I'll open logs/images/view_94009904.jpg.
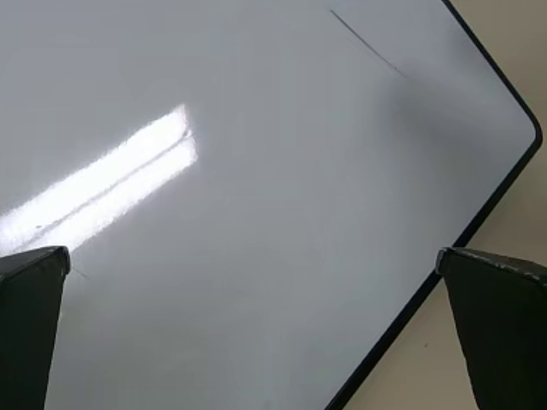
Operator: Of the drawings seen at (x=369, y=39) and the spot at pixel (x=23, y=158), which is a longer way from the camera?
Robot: The drawings seen at (x=369, y=39)
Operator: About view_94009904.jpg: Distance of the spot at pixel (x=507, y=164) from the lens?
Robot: 29.7 cm
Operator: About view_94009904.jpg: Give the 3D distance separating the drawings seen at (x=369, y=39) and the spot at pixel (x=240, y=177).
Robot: 10.9 cm
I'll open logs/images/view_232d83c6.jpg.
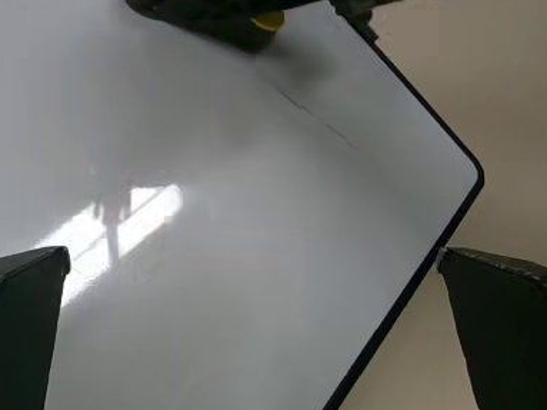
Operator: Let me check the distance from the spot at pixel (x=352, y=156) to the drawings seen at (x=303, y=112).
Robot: 3.0 cm
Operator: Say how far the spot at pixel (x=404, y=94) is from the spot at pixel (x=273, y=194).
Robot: 12.0 cm
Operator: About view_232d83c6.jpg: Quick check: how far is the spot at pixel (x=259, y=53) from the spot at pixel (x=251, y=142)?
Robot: 5.1 cm
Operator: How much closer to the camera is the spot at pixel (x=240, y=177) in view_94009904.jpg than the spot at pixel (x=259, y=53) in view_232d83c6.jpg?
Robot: 6.0 cm
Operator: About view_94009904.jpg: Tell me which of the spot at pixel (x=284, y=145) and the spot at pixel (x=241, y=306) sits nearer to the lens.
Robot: The spot at pixel (x=241, y=306)
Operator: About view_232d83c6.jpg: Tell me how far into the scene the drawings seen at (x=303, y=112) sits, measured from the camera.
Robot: 26.0 cm
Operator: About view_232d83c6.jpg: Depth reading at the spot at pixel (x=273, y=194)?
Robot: 22.8 cm
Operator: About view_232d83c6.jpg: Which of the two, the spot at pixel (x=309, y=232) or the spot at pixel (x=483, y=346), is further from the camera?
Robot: The spot at pixel (x=309, y=232)
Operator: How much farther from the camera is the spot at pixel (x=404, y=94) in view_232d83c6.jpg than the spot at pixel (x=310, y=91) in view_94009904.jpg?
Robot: 7.4 cm
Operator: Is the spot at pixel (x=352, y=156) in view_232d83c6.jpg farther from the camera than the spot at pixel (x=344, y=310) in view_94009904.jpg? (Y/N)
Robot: Y
